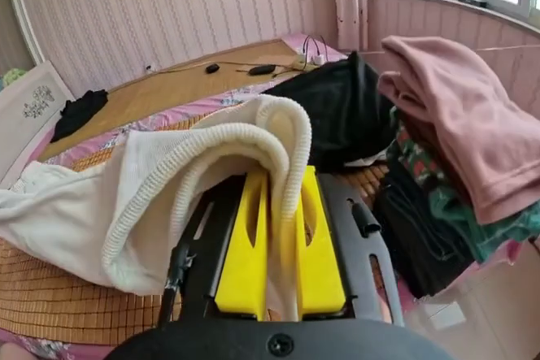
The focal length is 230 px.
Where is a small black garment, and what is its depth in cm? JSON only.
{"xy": [350, 119], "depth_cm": 50.3}
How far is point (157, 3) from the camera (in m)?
1.326
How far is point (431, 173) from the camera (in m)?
0.303
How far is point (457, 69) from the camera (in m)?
0.264
